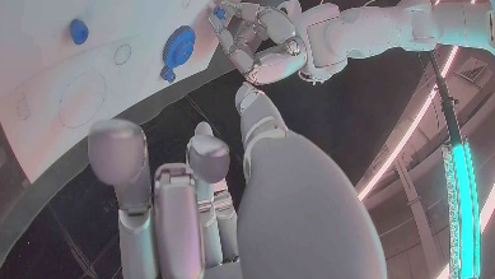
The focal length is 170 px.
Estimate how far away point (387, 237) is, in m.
2.05
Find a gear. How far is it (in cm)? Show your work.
Pixel: (177, 47)
Edge pixels: (160, 75), (191, 28)
Span in the image = sqrt((191 - 160)^2 + (75 - 28)^2) = 56 px
Physical span ≈ 7.9 cm
Depth = focal length * physical span / span in the image = 170 * 7.9 / 56 = 24.0 cm
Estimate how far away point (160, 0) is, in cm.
15.0
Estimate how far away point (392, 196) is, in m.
2.12
